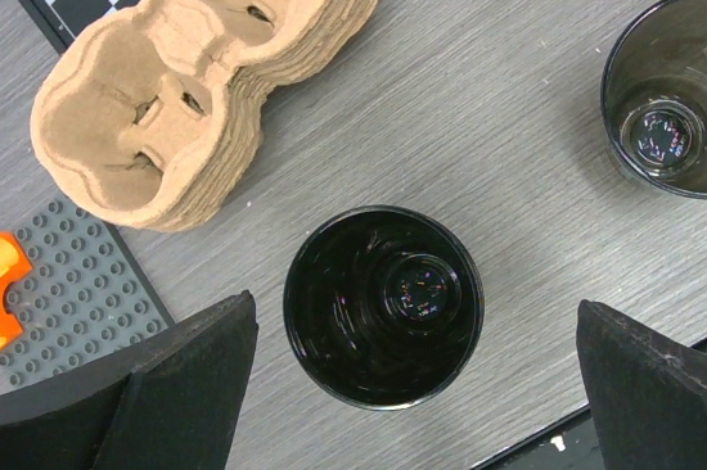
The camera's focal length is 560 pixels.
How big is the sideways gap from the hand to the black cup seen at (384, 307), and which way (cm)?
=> Something like 2.0 centimetres to the left.
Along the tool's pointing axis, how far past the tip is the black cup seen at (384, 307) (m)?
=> 0.096 metres forward.
